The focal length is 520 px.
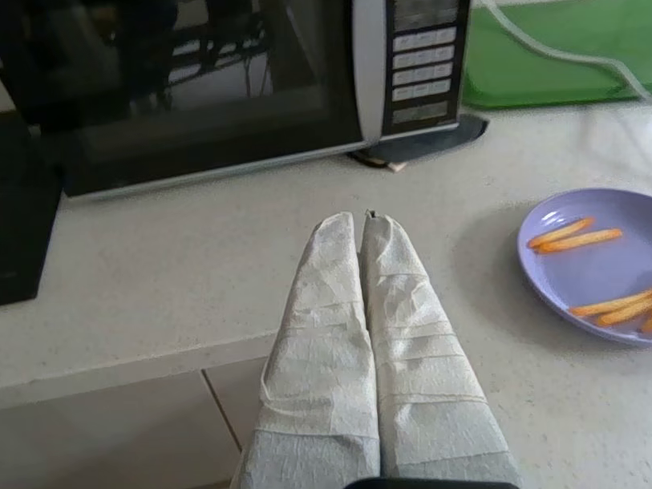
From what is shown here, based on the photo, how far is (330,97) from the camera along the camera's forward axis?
0.582 metres

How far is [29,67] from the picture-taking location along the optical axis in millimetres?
498

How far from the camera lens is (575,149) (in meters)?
0.649

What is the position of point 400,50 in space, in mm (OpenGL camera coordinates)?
(78, 206, -556)

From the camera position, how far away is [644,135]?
658 millimetres

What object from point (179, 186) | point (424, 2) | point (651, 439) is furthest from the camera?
point (179, 186)

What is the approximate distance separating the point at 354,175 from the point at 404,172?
0.204ft

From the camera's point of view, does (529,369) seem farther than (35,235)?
No

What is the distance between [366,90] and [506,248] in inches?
8.94

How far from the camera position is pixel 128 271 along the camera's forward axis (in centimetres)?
56.9

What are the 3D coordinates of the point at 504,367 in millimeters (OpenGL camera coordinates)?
(156, -108, -456)

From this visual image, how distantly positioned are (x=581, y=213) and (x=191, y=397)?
1.496 ft

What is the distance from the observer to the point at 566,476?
0.391 metres

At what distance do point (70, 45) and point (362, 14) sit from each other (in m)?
0.285

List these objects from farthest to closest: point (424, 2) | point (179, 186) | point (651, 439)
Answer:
point (179, 186) → point (424, 2) → point (651, 439)

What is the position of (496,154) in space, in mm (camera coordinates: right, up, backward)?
(211, 112, -653)

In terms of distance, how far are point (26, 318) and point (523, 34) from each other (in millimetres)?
790

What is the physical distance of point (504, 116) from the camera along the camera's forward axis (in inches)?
27.89

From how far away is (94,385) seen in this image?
1.615 ft

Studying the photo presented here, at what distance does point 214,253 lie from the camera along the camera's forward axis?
576 millimetres

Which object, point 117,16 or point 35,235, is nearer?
point 117,16

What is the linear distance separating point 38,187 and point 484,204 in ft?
1.919

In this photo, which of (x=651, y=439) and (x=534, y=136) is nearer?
(x=651, y=439)
